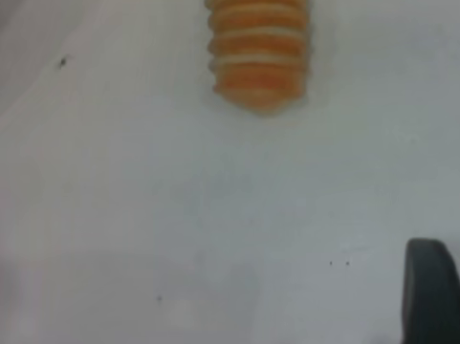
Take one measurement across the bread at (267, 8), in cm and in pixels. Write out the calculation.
Physical span ≈ 6.2 cm
Opposite edges: (208, 8), (309, 8)
Apparent span = 309 - 208 = 101 px
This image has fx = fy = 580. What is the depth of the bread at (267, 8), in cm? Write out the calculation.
Depth = focal length × physical span / apparent span = 580 × 6.2 / 101 = 35.6 cm
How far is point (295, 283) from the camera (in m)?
0.346
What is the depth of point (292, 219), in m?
0.355
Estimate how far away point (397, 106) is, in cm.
36.2
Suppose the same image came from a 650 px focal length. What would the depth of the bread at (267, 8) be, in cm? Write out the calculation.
Depth = focal length × physical span / apparent span = 650 × 6.2 / 101 = 39.9 cm
